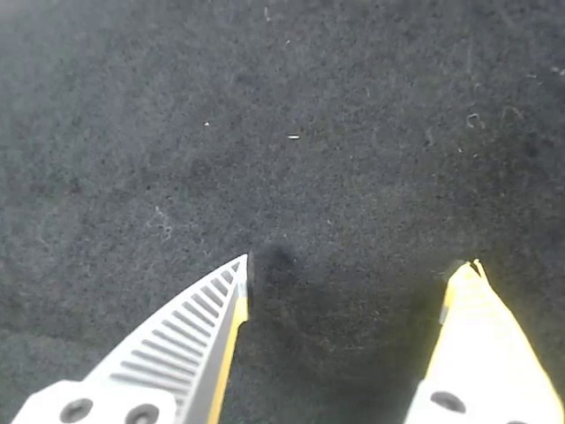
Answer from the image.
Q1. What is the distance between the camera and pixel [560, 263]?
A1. about 13.0 cm

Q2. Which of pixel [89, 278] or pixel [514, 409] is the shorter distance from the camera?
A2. pixel [514, 409]

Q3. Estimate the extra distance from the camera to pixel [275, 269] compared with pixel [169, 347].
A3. about 4.1 cm

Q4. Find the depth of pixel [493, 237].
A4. about 12.9 cm

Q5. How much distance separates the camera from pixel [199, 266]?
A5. about 13.2 cm

